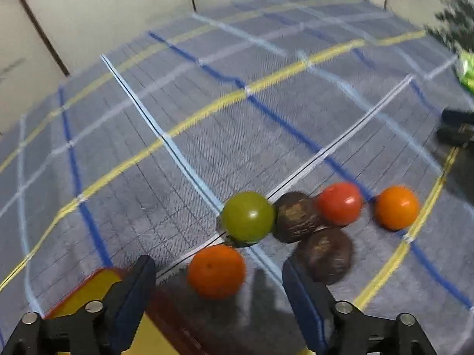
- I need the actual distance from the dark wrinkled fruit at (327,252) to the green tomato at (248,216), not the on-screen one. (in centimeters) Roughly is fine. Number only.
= 6
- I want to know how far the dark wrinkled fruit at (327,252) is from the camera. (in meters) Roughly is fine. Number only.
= 0.14
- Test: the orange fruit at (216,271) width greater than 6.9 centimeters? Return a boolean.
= False
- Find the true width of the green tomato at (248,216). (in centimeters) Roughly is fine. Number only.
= 3
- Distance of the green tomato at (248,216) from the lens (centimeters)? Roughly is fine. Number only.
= 15
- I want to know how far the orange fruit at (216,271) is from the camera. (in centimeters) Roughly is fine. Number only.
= 14
